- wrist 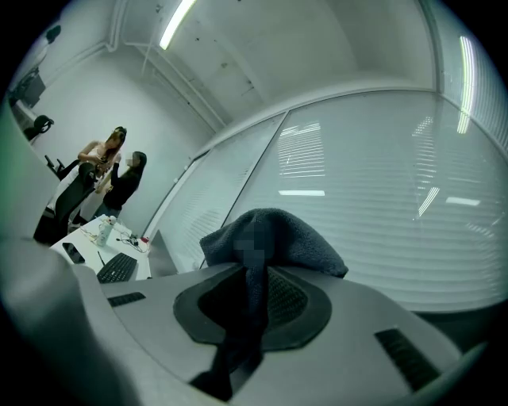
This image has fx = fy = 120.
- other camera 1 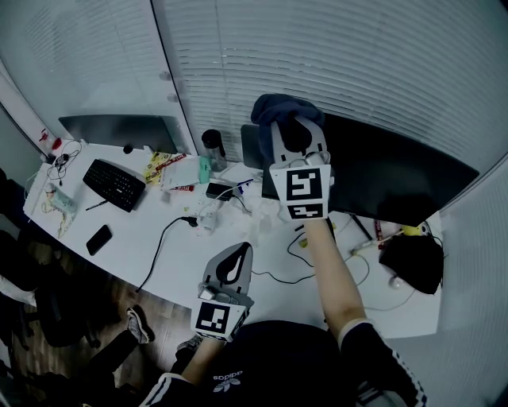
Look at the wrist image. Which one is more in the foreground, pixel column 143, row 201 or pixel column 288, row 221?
pixel column 288, row 221

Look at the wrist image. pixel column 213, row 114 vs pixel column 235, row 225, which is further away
pixel column 213, row 114

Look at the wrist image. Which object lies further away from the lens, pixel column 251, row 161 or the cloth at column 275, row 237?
pixel column 251, row 161

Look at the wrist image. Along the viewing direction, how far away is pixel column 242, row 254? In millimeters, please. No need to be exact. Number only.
94

